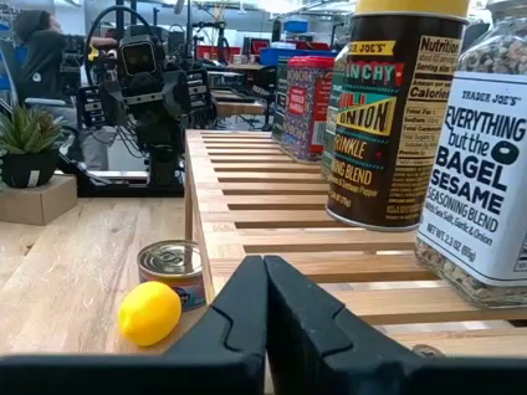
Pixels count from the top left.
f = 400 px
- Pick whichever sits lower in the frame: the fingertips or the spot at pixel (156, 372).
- the spot at pixel (156, 372)
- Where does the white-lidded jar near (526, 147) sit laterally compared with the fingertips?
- right: 7.5 cm
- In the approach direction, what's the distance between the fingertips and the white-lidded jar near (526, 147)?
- ~1.7 cm
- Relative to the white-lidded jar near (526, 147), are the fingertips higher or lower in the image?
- lower
